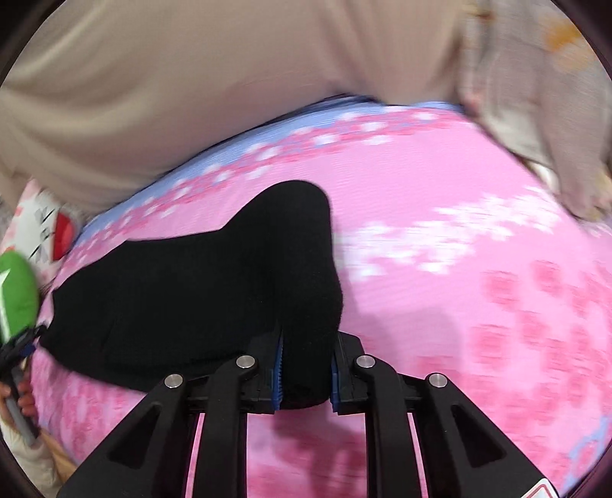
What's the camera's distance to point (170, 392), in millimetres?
57

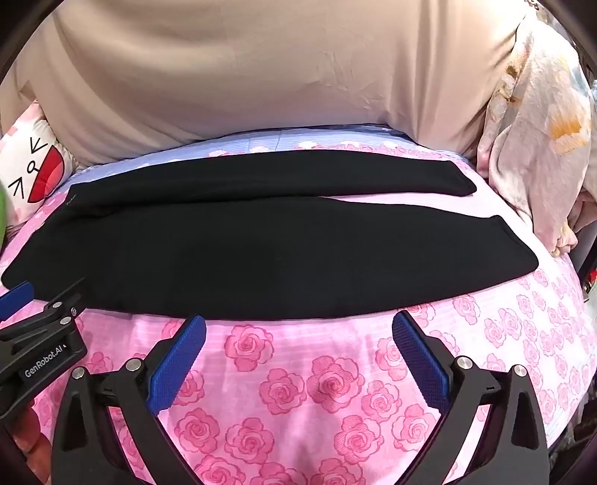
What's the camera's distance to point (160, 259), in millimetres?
200

